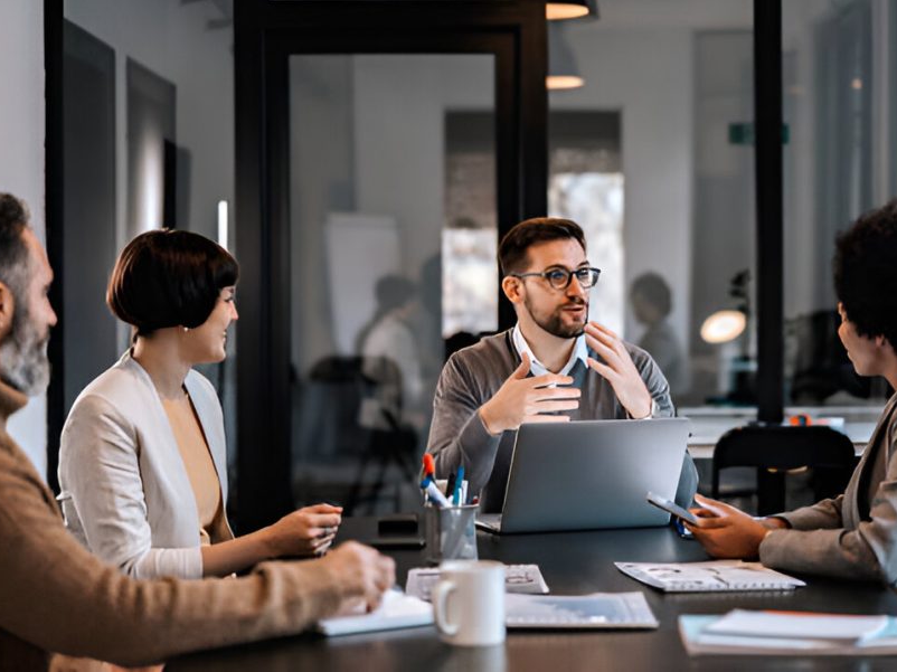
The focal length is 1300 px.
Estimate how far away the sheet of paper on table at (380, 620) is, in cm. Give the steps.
Endpoints: (317, 624), (433, 610)
Physical span ≈ 16.1 cm
Span in pixels = √((433 - 317)² + (624 - 610)²) = 117 px
Distance = focal length × physical span / span in pixels = 1300 × 16.1 / 117 = 178.9 cm
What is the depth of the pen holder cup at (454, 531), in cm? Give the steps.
Endpoints: (437, 506), (437, 564)
Physical span ≈ 10.0 cm
Span in pixels = 564 - 506 = 58 px
Distance = focal length × physical span / span in pixels = 1300 × 10.0 / 58 = 224.1 cm
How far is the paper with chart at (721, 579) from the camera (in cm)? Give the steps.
Endpoints: (628, 577), (793, 577)
Physical span ≈ 26.8 cm
Span in pixels = 793 - 628 = 165 px
Distance = focal length × physical span / span in pixels = 1300 × 26.8 / 165 = 211.2 cm
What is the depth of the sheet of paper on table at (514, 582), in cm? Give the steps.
Endpoints: (406, 584), (544, 579)
Physical span ≈ 22.5 cm
Span in pixels = √((544 - 406)² + (584 - 579)²) = 138 px
Distance = focal length × physical span / span in pixels = 1300 × 22.5 / 138 = 212.0 cm
